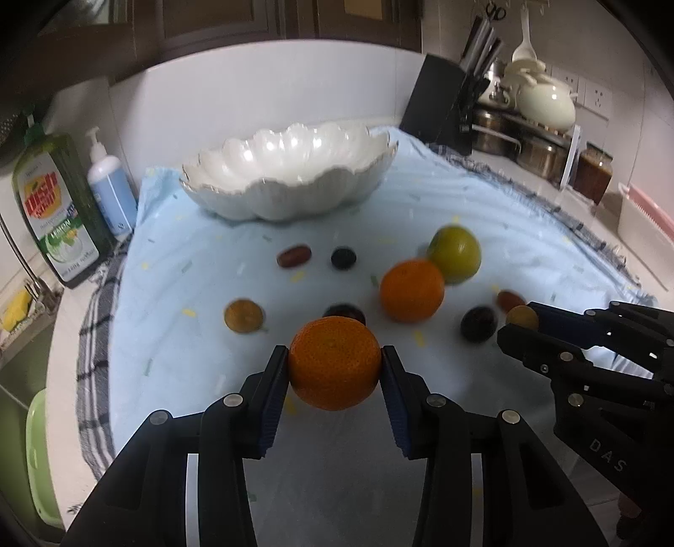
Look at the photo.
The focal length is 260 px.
Prompt: Nearer to camera: point x=344, y=500, or point x=153, y=234?
Response: Point x=344, y=500.

Prompt: Nearer to camera: point x=126, y=323, or point x=384, y=428?
Response: Point x=384, y=428.

Prompt: what depth is point x=396, y=475 at
(in cm)
Response: 10.8 centimeters.

Prompt: Need depth of point x=299, y=462 from the camera. (in cm)
Response: 11.6 centimeters.

Prompt: So how far away from us is point x=341, y=503 in this picture? (in cm)
Response: 9.8 centimeters.

Prompt: What is the distance between point x=153, y=234 and point x=384, y=428, measured point to point? (in cm)
Response: 35.7 centimeters.

